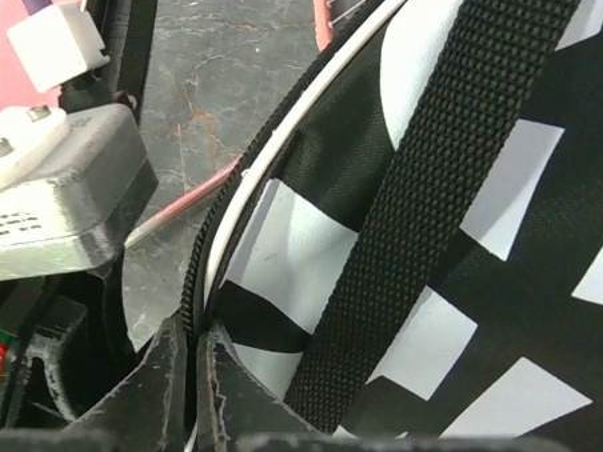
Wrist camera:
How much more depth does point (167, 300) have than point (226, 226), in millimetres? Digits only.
170
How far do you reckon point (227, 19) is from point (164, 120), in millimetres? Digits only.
63
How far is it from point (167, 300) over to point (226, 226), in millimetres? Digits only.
184
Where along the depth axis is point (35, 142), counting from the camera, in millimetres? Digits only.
123
